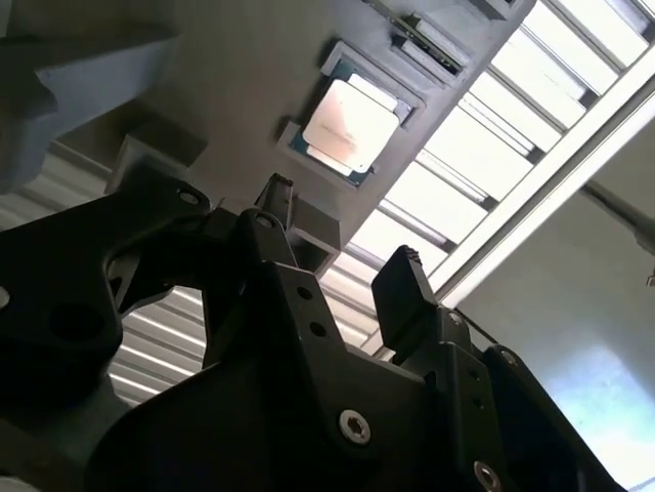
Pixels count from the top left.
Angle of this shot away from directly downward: 34°
